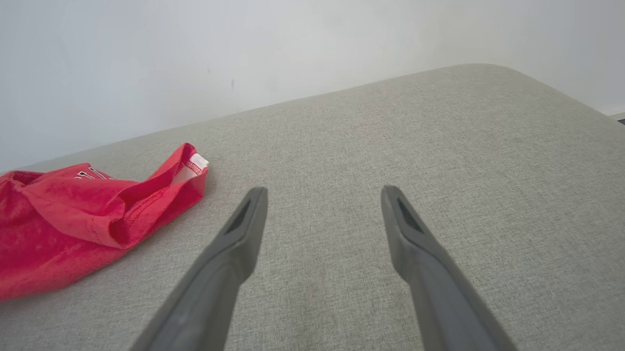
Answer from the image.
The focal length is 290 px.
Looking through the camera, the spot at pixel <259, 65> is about 523 mm away.
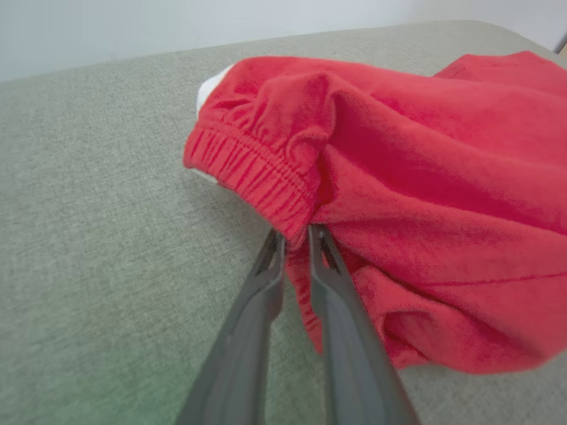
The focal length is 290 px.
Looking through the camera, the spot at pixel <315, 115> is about 92 mm away.
